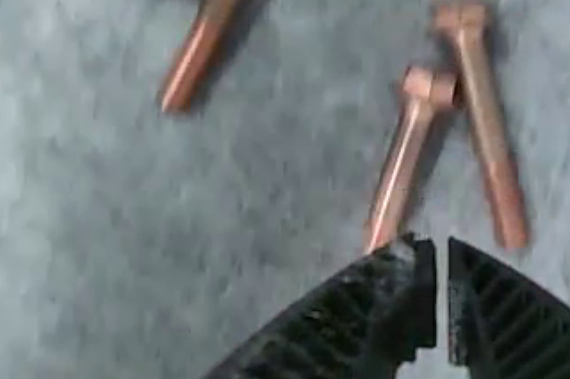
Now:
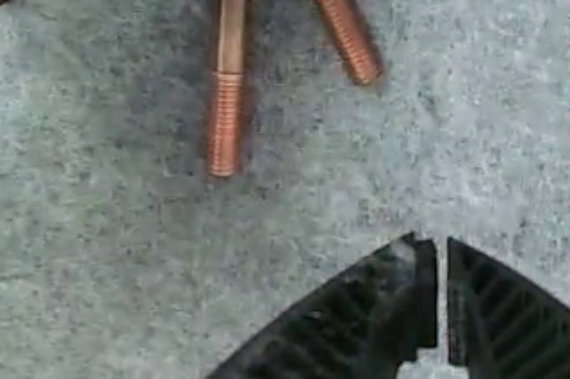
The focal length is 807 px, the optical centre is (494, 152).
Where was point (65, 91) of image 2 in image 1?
[222, 203]
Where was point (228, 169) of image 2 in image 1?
hidden
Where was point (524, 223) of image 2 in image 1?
out of view
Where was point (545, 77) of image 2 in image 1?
out of view
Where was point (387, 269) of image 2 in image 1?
on the gripper
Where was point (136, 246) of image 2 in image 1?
hidden
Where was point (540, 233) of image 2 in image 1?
out of view
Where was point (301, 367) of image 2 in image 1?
on the gripper
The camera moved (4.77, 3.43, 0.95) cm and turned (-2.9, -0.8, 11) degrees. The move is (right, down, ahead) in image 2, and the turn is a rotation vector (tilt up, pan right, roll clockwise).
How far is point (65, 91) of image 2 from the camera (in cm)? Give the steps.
In image 1: (222, 203)
Lens distortion: small
With the camera's turn undone = (222, 203) rotated by (2.9, 0.8, -11) degrees = (246, 212)
Shift in x = 246 - 65 = 181 px
Pixels from centre = 246 - 494 = -248 px
Depth = (focal length × move right - pixels from centre × move ahead) / shift = (807 × 4.77 - (-248) × 0.95) / 181 = (3849.39 - (-235.6)) / 181 = 4084.99 / 181 = 22.6 cm
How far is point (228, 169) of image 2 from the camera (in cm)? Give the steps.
In image 1: hidden, so can't triangulate
Depth ≈ 22.2 cm
